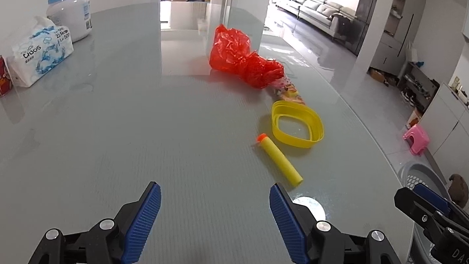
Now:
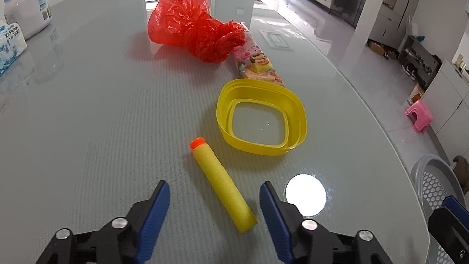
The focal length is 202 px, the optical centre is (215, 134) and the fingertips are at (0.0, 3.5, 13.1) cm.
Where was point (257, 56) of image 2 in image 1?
[289, 86]
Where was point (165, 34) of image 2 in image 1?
[225, 64]
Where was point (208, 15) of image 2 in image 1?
[255, 53]
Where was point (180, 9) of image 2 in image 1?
[234, 45]
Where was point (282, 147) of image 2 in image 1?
[309, 143]
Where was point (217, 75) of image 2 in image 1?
[261, 97]
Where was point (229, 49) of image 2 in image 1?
[272, 80]
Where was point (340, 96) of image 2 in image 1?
[343, 120]
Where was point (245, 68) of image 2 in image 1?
[281, 93]
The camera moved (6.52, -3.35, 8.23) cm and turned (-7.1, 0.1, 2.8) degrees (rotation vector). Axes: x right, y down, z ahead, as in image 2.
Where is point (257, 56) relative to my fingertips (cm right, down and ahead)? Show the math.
Same point in image 1: (289, 86)
Lens distortion: too large to triangulate
Estimated depth ≈ 20.1 cm
Right of the camera ≈ 4.4 cm
Down from the camera ≈ -8.3 cm
Offset = (right, down, depth) - fingertips = (4.4, -8.3, 20.1) - (0.0, 3.5, 13.1) = (4.4, -11.8, 7.0) cm
Between the fingers? no
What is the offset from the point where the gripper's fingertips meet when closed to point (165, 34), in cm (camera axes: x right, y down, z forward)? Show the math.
Same point in image 1: (225, 64)
Lens distortion: too large to triangulate
Estimated depth ≈ 20.7 cm
Right of the camera ≈ -5.8 cm
Down from the camera ≈ -11.5 cm
Offset = (right, down, depth) - fingertips = (-5.8, -11.5, 20.7) - (0.0, 3.5, 13.1) = (-5.8, -15.0, 7.6) cm
Between the fingers? no
